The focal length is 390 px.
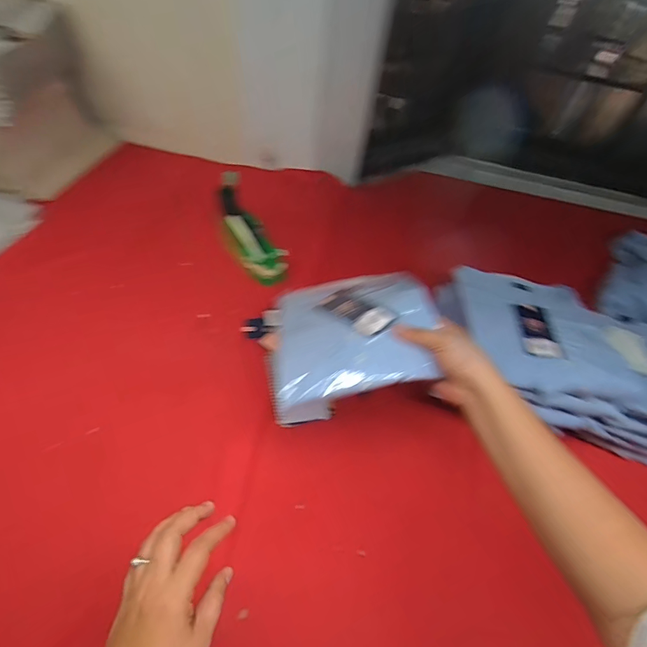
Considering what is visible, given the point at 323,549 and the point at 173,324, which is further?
the point at 173,324

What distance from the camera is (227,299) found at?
76.5cm

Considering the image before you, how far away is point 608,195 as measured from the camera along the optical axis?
1.219m

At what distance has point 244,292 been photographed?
77.1 centimetres

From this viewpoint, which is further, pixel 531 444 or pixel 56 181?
pixel 56 181

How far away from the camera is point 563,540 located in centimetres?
38.7

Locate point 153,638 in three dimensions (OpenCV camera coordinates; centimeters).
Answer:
(-13.7, 25.4, 31.7)

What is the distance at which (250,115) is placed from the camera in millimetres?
893

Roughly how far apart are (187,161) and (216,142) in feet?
0.277

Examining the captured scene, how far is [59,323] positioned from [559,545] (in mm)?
822

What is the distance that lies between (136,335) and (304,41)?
2.150ft

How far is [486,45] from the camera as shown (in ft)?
4.508

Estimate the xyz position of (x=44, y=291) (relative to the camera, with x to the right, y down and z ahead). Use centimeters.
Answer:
(-52.8, -6.0, 74.4)

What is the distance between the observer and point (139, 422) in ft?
2.097

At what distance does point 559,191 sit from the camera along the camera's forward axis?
1.299 m

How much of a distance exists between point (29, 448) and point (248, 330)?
1.237 ft

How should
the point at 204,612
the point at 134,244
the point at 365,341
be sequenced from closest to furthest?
1. the point at 204,612
2. the point at 365,341
3. the point at 134,244

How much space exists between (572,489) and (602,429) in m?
0.293

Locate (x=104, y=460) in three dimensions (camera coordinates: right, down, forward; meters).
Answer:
(-0.336, 0.210, 0.602)

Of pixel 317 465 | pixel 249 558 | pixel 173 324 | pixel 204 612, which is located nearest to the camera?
pixel 204 612

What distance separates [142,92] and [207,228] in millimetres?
377

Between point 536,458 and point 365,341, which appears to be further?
point 365,341

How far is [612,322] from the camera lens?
689 mm
